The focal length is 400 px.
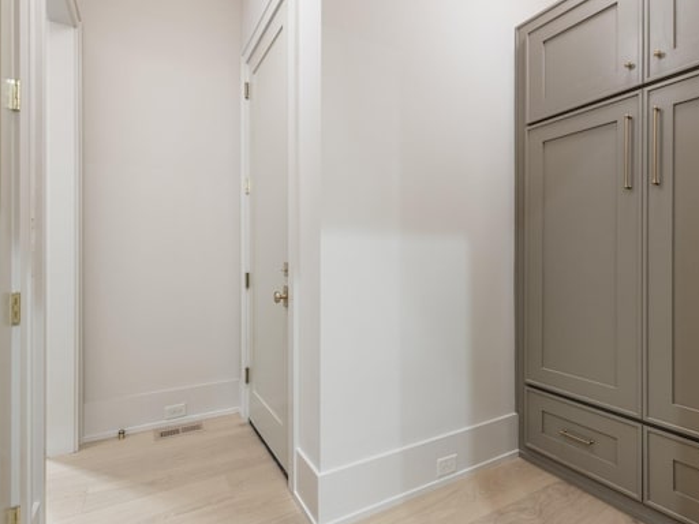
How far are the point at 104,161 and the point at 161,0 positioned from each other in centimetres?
105

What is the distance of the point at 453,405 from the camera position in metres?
1.89

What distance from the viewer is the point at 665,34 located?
59.0 inches

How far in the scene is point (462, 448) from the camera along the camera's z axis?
1.90 meters

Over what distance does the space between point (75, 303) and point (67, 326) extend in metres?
0.13

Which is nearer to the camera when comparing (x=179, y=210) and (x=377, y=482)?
(x=377, y=482)

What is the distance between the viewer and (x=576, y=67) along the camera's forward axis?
5.82ft

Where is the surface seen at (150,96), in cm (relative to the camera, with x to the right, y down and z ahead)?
(-121, -101, 239)

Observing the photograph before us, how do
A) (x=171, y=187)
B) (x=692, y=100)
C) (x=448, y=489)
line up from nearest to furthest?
(x=692, y=100) < (x=448, y=489) < (x=171, y=187)

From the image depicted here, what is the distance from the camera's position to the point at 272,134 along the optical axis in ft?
7.00

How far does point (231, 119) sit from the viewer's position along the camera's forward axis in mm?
2607

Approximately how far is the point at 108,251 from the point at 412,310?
1804mm

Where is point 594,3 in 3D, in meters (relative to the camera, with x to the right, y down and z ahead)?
(1.05, -1.11, 1.69)

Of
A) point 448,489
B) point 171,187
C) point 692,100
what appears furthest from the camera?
point 171,187

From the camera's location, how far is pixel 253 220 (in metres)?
2.51

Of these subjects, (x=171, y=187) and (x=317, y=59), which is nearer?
(x=317, y=59)

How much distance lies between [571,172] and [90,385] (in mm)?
2792

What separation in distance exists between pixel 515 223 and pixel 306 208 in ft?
3.76

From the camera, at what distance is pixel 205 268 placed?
2.57 meters

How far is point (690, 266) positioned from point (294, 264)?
5.01 feet

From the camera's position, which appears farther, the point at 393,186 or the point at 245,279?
the point at 245,279

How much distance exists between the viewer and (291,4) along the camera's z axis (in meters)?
1.75

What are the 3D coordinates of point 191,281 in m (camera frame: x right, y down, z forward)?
(-1.02, 0.13, 2.54)
